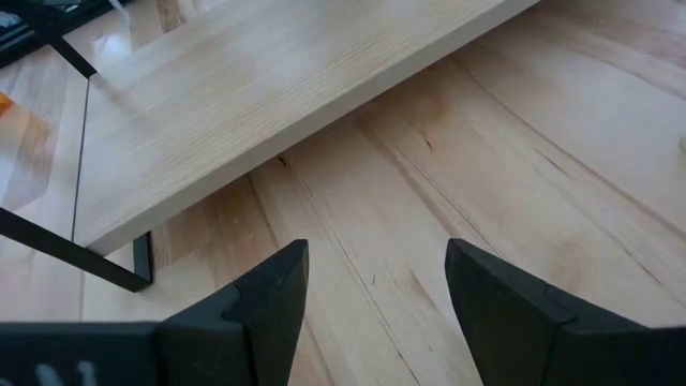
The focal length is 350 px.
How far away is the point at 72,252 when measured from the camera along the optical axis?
0.169 meters

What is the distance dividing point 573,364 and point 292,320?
0.058m

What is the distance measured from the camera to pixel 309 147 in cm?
23.3

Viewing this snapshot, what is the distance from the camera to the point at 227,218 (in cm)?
21.7

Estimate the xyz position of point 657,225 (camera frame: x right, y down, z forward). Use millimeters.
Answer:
(128, 13, 141)

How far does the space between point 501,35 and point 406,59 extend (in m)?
0.100

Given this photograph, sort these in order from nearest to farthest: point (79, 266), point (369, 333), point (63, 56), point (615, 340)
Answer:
point (615, 340) < point (369, 333) < point (79, 266) < point (63, 56)

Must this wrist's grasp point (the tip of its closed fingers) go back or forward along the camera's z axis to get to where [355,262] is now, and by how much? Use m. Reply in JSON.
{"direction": "forward", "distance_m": 0.064}

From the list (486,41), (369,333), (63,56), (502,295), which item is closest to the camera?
(502,295)

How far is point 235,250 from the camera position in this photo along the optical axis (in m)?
0.201

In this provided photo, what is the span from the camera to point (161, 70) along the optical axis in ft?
0.865

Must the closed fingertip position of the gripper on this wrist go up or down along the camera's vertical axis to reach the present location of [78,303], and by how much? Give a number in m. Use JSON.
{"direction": "down", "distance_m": 0.049}

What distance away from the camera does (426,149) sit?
202 mm

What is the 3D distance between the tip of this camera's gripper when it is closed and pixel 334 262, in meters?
0.072

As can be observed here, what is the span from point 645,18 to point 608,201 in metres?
0.140

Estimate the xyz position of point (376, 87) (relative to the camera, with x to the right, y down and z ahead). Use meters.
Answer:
(0.016, -0.058, 0.187)

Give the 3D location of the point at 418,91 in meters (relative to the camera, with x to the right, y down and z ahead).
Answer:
(0.048, -0.069, 0.232)

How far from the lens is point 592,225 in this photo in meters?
0.149

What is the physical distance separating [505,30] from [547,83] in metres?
0.062

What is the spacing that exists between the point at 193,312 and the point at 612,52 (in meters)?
0.254

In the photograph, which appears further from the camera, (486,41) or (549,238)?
(486,41)

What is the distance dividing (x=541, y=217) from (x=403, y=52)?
0.109 metres

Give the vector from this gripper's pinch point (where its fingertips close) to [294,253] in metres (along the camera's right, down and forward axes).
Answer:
(-0.025, -0.003, -0.016)

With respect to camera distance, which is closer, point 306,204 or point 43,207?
point 306,204

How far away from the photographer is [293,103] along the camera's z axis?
190 millimetres

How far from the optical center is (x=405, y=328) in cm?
14.8
